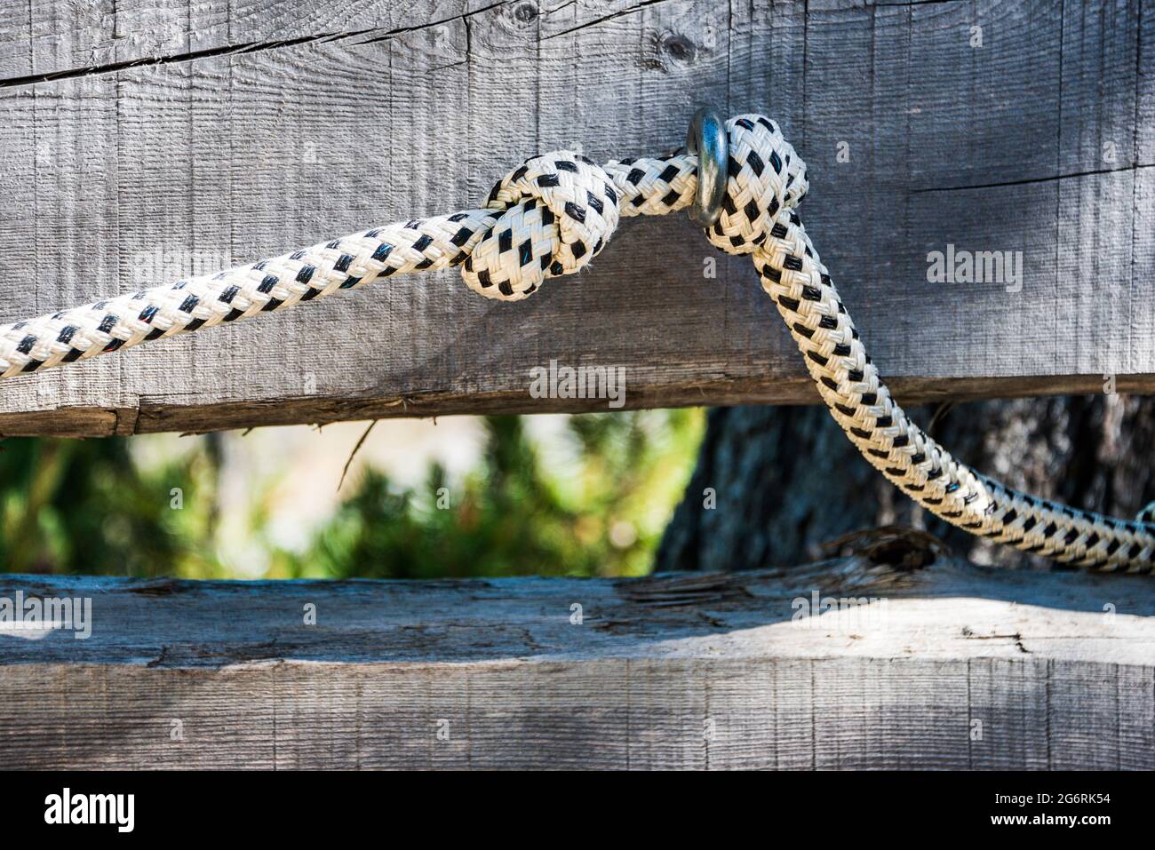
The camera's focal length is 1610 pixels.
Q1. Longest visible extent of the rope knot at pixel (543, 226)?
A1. 4.9 centimetres

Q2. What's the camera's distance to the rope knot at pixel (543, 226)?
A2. 44.3 centimetres

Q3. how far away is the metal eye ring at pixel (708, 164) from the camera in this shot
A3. 44.6 centimetres

